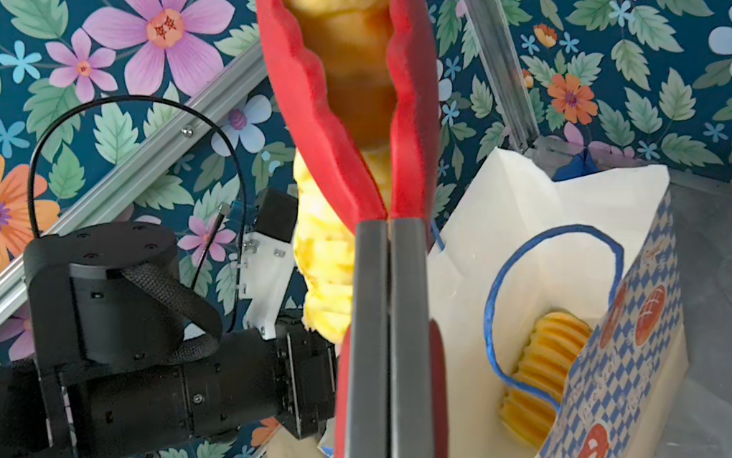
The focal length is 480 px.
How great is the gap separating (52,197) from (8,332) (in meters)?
0.149

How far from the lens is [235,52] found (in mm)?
582

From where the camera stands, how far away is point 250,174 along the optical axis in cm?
64.3

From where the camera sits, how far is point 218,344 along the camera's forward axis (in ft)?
0.980

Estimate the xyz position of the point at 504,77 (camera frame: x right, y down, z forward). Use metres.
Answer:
(0.231, -0.231, 0.798)

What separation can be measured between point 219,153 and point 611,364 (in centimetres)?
48.3

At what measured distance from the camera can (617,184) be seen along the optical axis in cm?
34.9

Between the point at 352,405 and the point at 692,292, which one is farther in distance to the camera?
the point at 692,292

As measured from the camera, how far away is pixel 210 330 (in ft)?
0.865

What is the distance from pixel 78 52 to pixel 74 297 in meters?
0.356

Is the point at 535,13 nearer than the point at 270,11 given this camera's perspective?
No

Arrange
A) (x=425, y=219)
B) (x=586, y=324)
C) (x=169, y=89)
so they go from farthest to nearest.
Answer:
(x=169, y=89) > (x=586, y=324) > (x=425, y=219)

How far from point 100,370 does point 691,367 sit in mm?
536

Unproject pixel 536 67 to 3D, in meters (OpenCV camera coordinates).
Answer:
(0.267, -0.234, 0.754)

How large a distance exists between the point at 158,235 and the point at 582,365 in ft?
0.843

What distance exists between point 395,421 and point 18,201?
22.17 inches

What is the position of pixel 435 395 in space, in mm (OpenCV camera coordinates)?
(12, 27, 81)

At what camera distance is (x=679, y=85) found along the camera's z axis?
587mm

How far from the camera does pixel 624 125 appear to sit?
694mm

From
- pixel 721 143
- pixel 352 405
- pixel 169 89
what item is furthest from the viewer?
pixel 721 143

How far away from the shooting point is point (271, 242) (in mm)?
323

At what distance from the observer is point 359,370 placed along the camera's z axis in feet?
0.272

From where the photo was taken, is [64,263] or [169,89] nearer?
[64,263]
